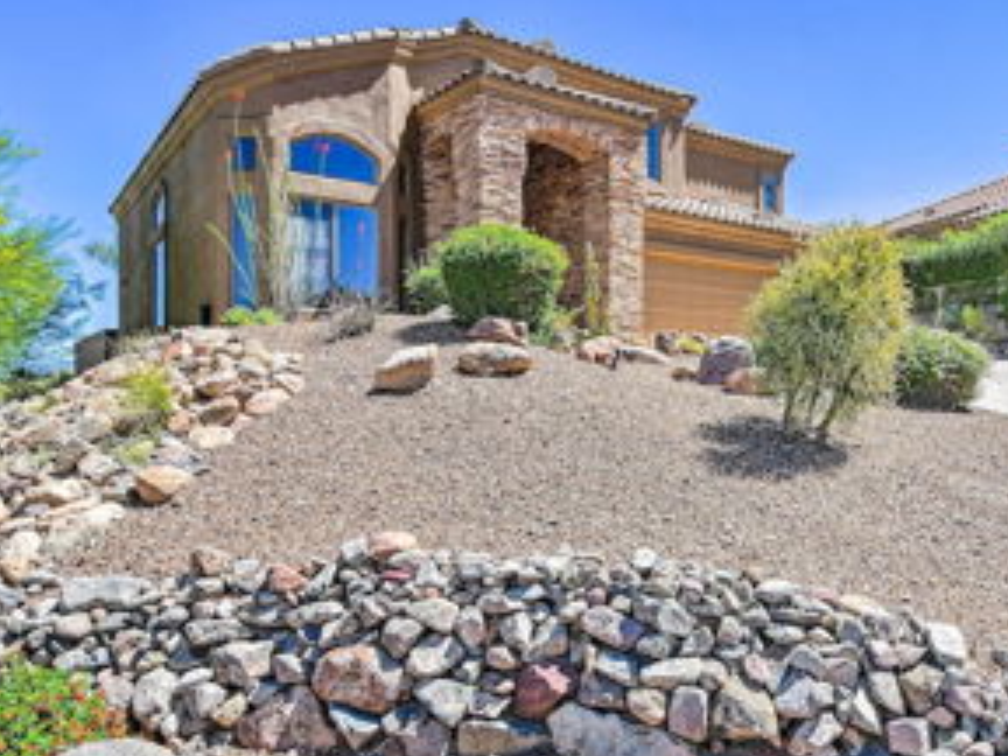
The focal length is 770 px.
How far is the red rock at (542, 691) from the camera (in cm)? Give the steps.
Opposite edges: (513, 690), (571, 690)
Physical size ≈ 29.4 cm
Size in the image = 571 - 513 = 58 px
Depth = focal length * physical size / size in the image = 770 * 29.4 / 58 = 390.3 cm
